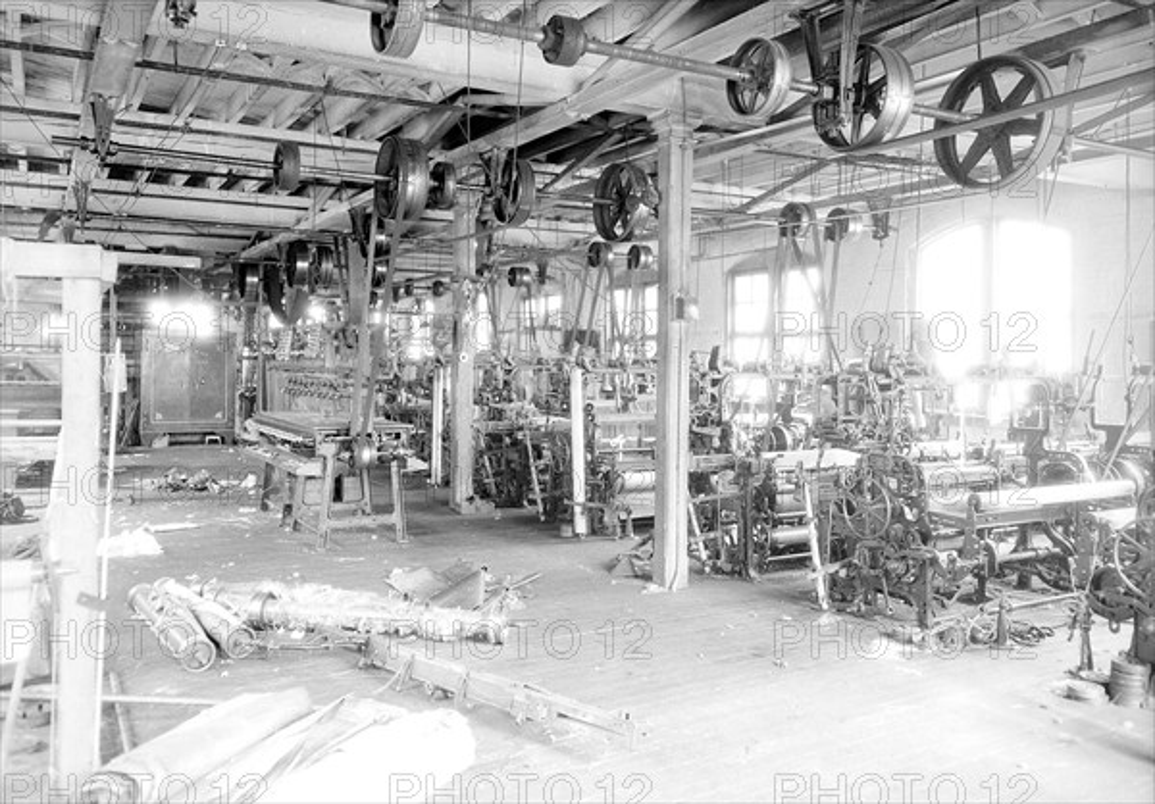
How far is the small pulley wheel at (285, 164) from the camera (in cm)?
652.9
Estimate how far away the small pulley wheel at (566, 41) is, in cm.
394.1
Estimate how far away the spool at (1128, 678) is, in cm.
416.0
